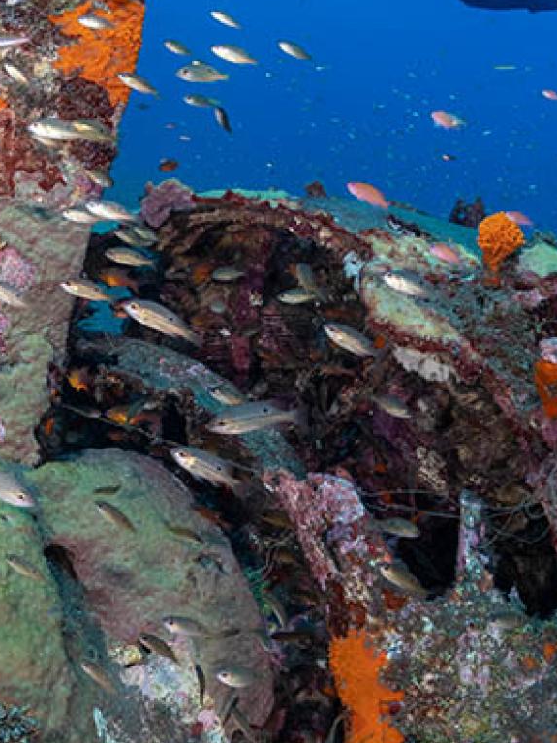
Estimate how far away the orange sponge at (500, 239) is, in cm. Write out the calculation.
Opposite edges: (496, 212), (496, 274)
True size ≈ 29.6 cm
Size in the image = 274 - 212 = 62 px
Focal length ≈ 1040 px
Distance from the camera = focal length · true size / size in the image = 1040 · 29.6 / 62 = 496.5 cm
